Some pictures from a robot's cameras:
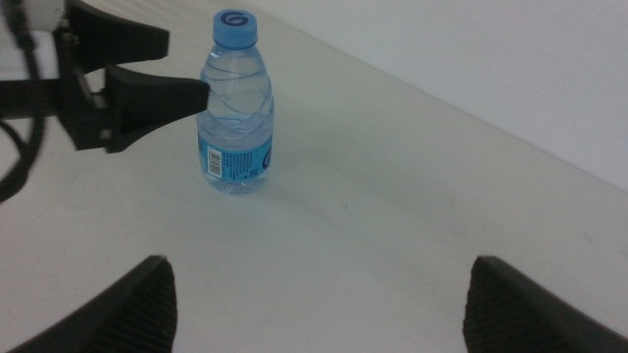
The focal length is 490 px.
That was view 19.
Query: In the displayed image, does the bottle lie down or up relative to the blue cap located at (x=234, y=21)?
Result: down
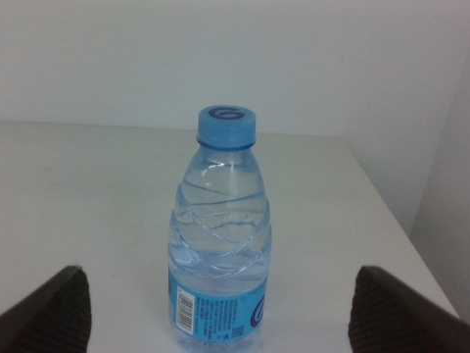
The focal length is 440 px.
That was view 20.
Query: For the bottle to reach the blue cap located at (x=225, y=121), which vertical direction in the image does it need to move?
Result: up
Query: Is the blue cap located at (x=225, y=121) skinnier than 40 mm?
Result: Yes
